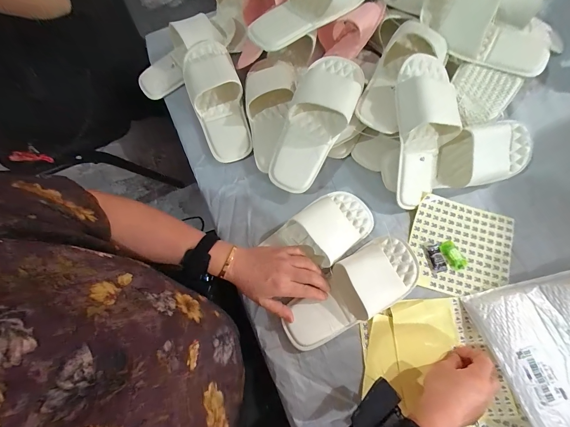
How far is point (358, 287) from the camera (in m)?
0.397
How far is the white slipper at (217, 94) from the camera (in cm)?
51.1
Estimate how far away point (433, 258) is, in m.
0.448
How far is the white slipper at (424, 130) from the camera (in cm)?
43.1
